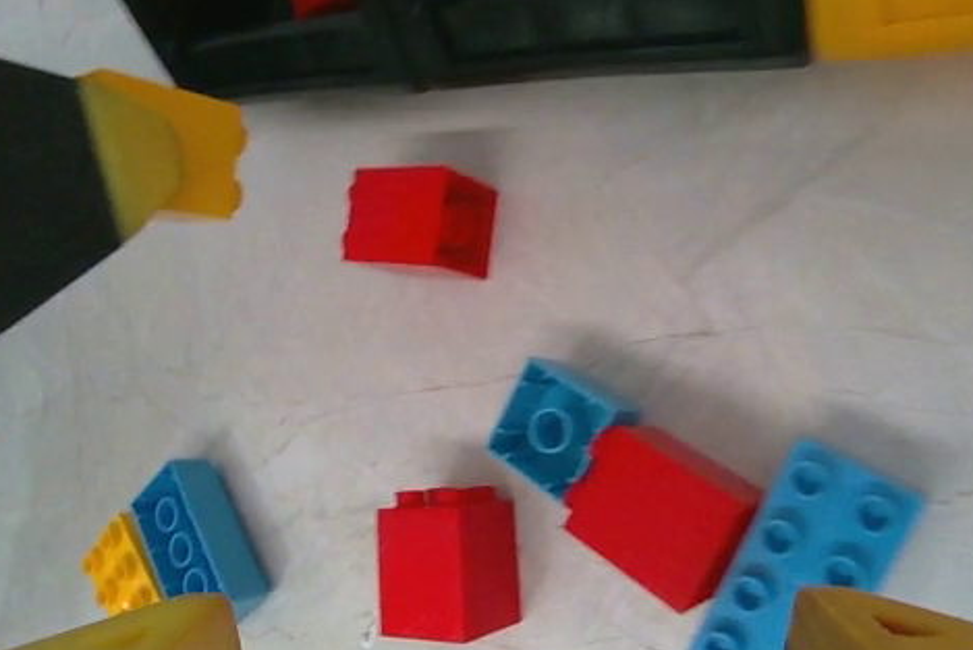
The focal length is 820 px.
When the blue brick at x=830, y=524 is dragged toward the photo's centre, which side of it leads, left or right?
A) right
B) left
=> B
Seen from the wrist camera, should the robot steer its gripper right or left to retreat from the blue brick at x=830, y=524?
A) right
B) left
=> B
